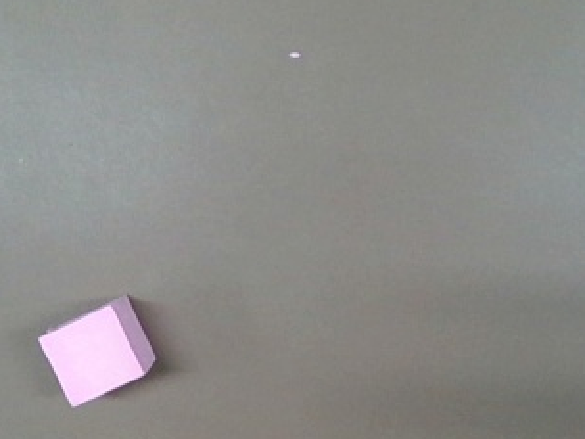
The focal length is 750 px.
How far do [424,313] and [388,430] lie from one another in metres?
0.104

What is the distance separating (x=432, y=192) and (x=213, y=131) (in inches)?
7.21

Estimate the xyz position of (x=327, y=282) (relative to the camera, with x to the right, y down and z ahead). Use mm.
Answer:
(28, 53, 611)

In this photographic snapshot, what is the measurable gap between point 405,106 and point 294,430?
281mm

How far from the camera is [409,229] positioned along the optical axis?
611 mm

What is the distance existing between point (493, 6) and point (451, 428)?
0.344 m

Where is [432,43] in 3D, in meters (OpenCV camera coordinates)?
(0.111, -0.138, 0.610)

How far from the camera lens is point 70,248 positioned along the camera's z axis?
1.991ft

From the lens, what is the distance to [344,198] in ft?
2.002

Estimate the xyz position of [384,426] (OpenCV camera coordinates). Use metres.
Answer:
(0.078, 0.175, 0.613)

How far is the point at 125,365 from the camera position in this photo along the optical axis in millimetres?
550

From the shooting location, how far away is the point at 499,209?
0.613 meters

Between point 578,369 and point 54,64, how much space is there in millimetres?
496

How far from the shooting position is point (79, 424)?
60.9cm

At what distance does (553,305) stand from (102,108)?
402mm

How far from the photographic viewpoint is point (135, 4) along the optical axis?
0.605 m

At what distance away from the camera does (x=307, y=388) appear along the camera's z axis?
2.007 ft

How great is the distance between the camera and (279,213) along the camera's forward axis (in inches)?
23.99
